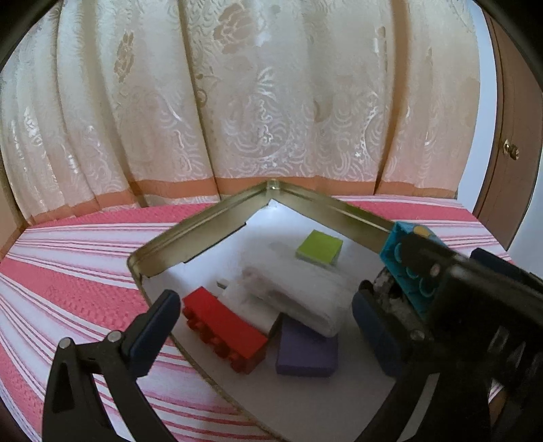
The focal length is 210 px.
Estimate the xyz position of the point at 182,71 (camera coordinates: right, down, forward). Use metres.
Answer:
(-0.108, -0.208, 0.192)

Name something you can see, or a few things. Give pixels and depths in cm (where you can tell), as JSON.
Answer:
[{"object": "gold metal tin", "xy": [217, 218], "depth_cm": 21.9}, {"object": "purple block", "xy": [305, 354], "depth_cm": 11.3}, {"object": "cream curtain", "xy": [238, 102], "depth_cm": 23.5}, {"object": "red brick", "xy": [224, 330], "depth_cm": 11.6}, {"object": "clear plastic box", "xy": [292, 292]}, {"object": "green block", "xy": [319, 247], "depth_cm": 17.8}]

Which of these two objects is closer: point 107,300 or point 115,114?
point 107,300

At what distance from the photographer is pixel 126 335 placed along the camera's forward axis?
0.064 metres

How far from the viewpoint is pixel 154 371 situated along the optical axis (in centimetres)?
11.8

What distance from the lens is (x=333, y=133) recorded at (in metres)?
0.274

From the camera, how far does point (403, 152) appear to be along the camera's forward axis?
10.57 inches

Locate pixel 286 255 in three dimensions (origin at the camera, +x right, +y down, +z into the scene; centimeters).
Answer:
(1.6, 1.7, 15.7)

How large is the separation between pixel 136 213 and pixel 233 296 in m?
0.263

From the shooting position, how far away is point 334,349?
114 mm

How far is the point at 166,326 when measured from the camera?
8.7cm

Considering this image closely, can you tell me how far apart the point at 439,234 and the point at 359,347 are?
248mm

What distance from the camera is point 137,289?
18.3 centimetres

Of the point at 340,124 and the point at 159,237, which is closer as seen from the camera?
the point at 159,237

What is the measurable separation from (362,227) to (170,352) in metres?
0.220

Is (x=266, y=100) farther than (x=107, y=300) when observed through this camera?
Yes

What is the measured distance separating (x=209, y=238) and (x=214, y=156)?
0.138m

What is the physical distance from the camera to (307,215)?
251mm
